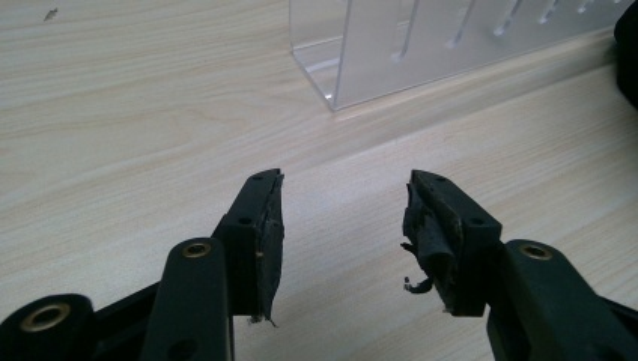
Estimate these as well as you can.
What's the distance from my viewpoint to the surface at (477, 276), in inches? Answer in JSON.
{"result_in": 3.0}

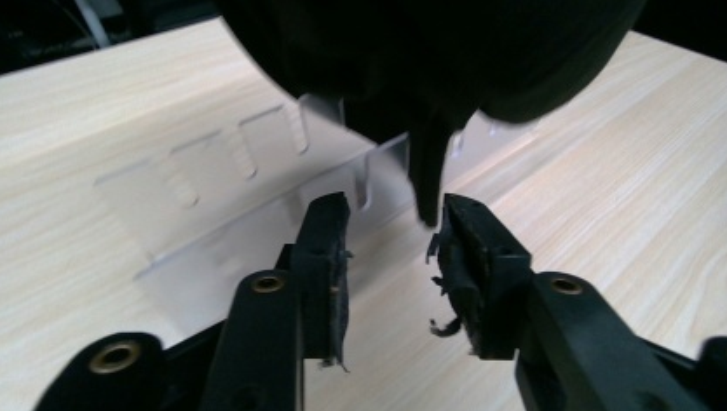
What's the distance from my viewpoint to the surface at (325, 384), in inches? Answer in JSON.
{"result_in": 7.3}

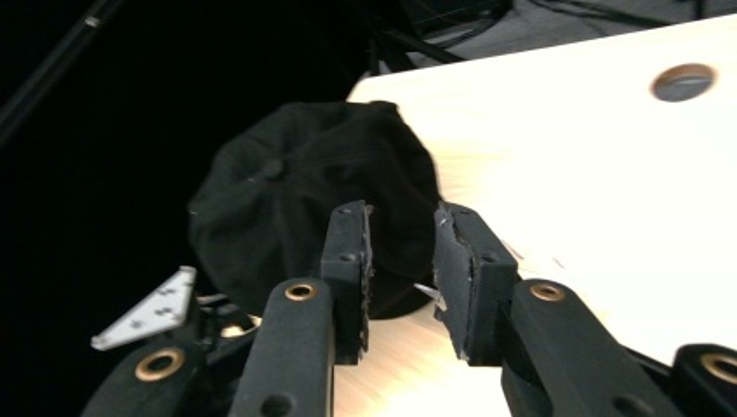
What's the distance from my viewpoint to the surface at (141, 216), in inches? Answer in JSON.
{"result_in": 45.2}

